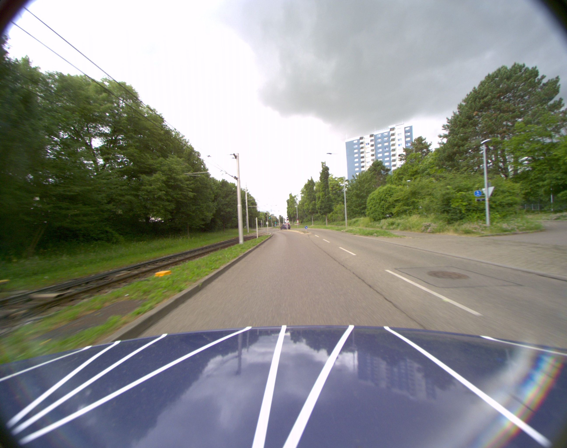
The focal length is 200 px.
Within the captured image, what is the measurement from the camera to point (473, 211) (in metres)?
14.5

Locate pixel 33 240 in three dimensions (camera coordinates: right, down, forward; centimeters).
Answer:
(-1510, 83, 1196)

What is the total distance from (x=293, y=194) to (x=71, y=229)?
168 feet

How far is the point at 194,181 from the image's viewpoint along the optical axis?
23.9 meters

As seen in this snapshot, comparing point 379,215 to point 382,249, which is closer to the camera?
point 382,249

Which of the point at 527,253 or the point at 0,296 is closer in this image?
the point at 0,296

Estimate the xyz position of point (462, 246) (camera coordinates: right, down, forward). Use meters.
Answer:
(9.03, 1.03, 10.11)

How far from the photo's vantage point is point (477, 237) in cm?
1235

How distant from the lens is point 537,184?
64.7 feet

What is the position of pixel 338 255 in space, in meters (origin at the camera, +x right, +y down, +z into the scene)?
(2.65, 1.41, 9.71)

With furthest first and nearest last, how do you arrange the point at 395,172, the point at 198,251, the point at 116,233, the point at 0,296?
the point at 395,172
the point at 116,233
the point at 198,251
the point at 0,296

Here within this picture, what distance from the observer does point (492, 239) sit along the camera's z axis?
38.2ft

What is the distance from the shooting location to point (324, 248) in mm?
12534

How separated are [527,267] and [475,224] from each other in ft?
32.2

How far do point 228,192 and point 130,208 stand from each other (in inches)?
652

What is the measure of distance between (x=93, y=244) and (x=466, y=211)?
29.7 meters

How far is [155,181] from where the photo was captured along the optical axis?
61.3 ft

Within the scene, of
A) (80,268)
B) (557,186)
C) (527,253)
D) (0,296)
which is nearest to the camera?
(0,296)

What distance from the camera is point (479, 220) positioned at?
14.0 metres

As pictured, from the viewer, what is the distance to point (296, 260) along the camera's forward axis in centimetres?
882

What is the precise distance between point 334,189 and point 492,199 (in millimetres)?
40213

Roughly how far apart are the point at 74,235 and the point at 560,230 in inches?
1404

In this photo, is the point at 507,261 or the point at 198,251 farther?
the point at 198,251
